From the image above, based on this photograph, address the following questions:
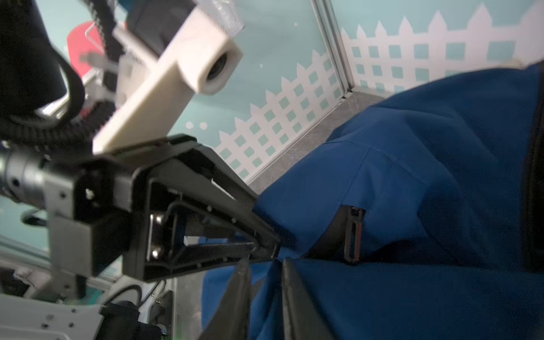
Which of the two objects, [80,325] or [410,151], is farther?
[80,325]

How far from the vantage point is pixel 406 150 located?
129mm

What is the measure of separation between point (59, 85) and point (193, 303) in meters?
0.45

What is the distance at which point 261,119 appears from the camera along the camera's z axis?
1.976 feet

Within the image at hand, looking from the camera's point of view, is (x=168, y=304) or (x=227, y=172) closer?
(x=227, y=172)

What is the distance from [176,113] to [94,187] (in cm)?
5.7

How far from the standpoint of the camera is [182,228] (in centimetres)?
11.8

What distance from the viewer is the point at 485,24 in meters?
0.30

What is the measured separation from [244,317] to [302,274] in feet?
0.10

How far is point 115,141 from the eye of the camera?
98 millimetres

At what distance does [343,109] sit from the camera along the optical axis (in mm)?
561

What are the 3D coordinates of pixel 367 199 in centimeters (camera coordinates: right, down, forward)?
(6.5, 2.1, 12.3)

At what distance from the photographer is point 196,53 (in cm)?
9.5

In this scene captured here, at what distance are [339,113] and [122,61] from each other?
546mm

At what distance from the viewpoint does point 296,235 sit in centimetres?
12.9

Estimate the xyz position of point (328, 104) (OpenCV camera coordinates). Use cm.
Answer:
(21.6, -19.9, 67.5)

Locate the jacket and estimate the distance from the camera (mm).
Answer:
(412, 176), 122 mm

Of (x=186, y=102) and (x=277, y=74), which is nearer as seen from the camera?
(x=186, y=102)

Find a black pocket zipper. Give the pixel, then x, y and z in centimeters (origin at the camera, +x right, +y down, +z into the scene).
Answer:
(353, 232), at (5.6, 4.1, 12.4)
